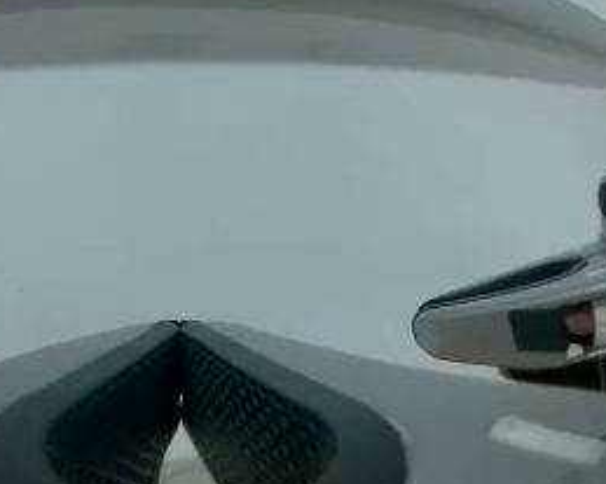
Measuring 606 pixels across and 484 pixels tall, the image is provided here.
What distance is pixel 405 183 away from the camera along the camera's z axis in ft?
2.074

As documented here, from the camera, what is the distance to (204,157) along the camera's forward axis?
464 mm

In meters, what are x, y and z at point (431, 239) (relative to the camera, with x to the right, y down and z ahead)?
(0.230, 0.000, 0.659)

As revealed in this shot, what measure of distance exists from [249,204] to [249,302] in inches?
5.40

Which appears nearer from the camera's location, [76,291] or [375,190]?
[76,291]

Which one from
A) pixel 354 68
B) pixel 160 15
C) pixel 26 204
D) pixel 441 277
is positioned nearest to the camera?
pixel 26 204

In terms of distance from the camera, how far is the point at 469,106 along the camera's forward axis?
73.3 cm

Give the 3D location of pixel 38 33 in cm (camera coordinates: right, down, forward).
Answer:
(-36.4, -29.0, 34.3)

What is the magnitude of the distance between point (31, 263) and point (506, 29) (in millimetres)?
1186

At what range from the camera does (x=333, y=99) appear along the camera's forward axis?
56.5 cm

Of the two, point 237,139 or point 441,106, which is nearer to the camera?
point 237,139

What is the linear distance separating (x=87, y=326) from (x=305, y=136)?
1.360 ft

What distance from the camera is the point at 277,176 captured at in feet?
1.694

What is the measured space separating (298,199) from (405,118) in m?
0.278

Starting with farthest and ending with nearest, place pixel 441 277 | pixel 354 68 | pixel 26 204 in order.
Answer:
1. pixel 441 277
2. pixel 354 68
3. pixel 26 204

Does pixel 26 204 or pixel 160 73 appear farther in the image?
pixel 160 73

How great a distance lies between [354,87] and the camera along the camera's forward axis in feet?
1.924

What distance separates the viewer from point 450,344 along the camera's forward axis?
192 millimetres

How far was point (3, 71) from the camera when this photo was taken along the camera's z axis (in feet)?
1.064

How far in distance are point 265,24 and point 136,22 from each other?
0.701ft

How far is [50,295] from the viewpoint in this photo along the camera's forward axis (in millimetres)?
373

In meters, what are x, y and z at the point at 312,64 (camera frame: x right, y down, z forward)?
(0.028, -0.291, 0.548)

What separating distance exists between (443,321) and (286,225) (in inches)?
13.70
